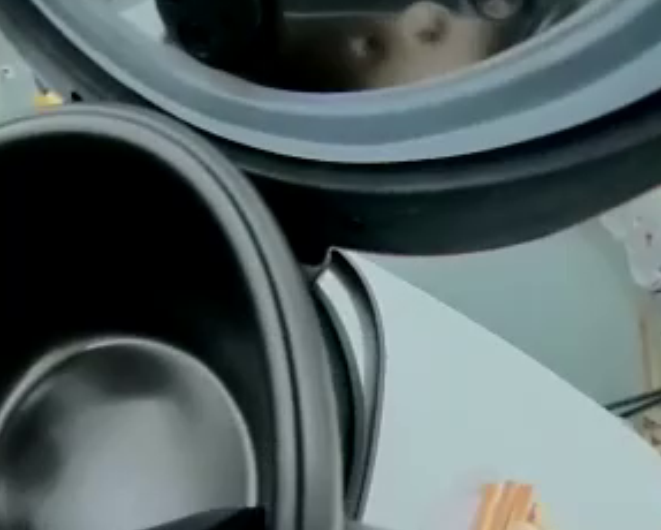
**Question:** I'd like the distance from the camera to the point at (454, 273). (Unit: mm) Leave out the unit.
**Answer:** 1590

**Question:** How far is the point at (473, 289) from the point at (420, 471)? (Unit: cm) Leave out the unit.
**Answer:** 139.2

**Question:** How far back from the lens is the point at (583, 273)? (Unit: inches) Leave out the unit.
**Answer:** 75.1

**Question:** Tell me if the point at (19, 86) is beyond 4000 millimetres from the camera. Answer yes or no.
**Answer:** no

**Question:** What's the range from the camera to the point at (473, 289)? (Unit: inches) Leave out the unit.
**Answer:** 61.9

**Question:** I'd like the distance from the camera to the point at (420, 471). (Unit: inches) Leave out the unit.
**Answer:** 11.9

